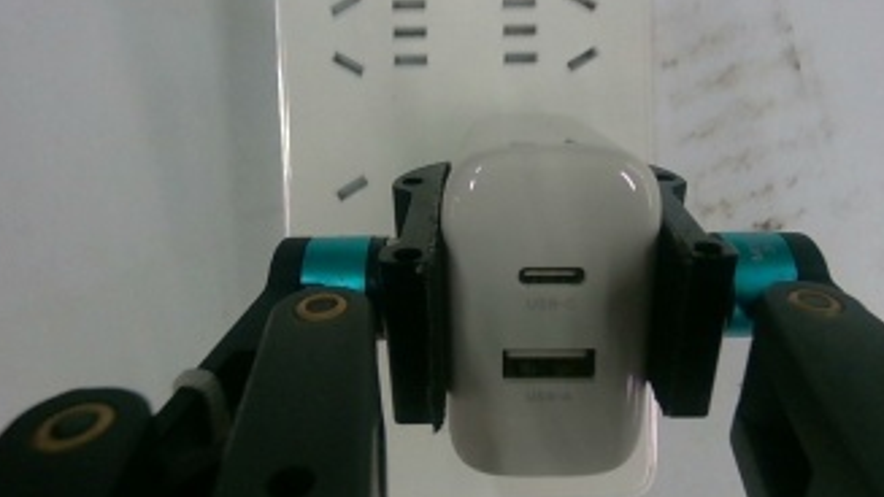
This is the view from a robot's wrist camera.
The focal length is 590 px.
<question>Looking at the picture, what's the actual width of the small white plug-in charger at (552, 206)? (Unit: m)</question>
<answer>0.032</answer>
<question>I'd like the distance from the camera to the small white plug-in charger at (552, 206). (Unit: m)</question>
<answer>0.092</answer>
